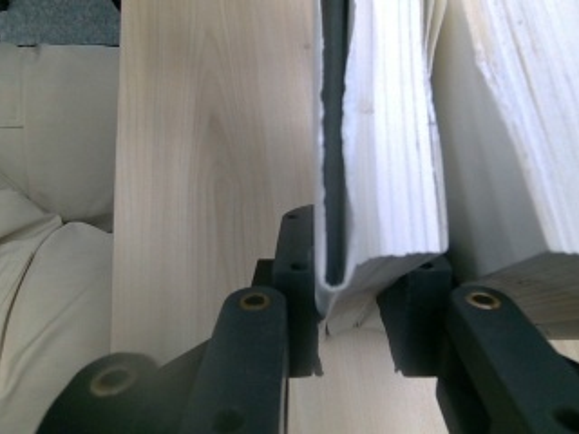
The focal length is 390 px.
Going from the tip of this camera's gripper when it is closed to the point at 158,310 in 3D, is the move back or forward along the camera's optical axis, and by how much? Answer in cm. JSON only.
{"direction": "forward", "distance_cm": 14.3}

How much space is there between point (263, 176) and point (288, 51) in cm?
11.4

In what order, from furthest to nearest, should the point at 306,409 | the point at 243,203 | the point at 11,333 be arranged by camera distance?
the point at 11,333
the point at 243,203
the point at 306,409

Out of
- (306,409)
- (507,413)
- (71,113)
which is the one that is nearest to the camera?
(507,413)

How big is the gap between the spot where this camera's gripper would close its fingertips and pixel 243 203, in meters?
0.173

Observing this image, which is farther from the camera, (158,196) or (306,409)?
(158,196)

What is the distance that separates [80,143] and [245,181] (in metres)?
0.192

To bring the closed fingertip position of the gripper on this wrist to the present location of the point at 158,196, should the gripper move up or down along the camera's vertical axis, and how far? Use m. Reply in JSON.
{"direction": "up", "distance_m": 0.021}

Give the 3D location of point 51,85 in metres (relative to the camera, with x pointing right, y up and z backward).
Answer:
(-0.220, 0.122, -0.375)

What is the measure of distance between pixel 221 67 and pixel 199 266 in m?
0.161

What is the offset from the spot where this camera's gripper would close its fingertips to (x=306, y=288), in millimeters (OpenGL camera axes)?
(-12, -8, 34)

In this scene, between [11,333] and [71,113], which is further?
[71,113]

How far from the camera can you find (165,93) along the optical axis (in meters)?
0.308

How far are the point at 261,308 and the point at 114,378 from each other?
0.97 inches

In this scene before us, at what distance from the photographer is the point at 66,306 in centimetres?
31.7

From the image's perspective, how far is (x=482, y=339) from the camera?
60 millimetres

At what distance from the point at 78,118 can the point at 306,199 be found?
0.242 m

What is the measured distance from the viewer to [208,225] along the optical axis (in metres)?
0.273

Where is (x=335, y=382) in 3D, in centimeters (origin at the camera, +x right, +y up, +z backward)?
(2.9, -10.1, -23.9)

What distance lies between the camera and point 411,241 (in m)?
0.061

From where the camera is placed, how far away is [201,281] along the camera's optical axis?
0.854ft

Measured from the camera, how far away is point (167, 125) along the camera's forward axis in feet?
0.981

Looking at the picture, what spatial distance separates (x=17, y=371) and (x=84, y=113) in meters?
0.225

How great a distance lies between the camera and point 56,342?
0.996 ft

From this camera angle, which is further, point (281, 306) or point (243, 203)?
point (243, 203)

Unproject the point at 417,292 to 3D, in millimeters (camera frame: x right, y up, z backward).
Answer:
(25, -15, -75)

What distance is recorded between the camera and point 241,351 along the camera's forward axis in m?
0.059
